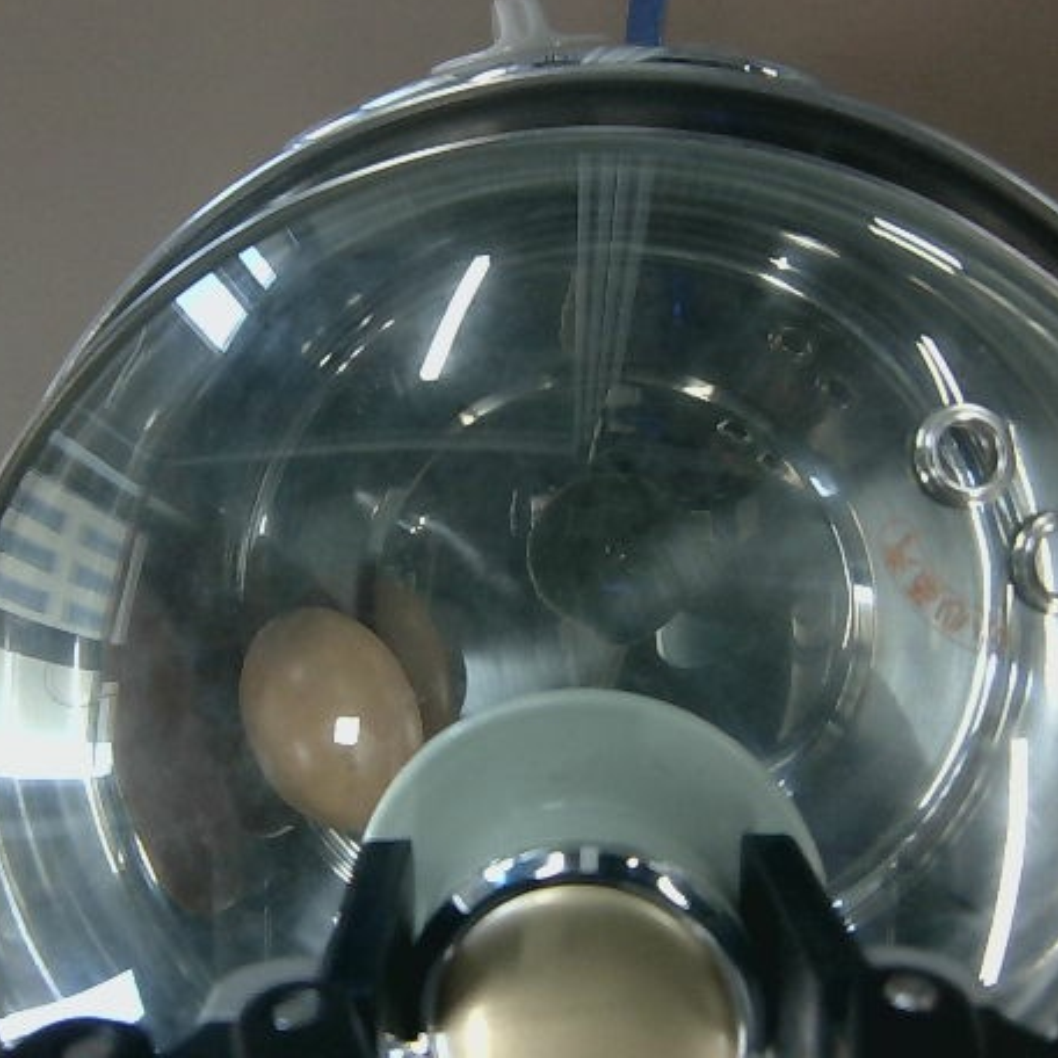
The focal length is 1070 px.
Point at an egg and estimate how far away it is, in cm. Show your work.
Position in the image: (330, 708)
Edges: (273, 784), (375, 635)
Size in pixels = sqrt((375 - 273)^2 + (784 - 635)^2) = 181 px
Actual size: about 4.4 cm
Distance = focal length * actual size / size in pixels = 1070 * 4.4 / 181 = 26.0 cm
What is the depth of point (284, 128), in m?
0.311
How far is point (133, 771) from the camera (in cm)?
22.5
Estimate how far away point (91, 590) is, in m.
0.210
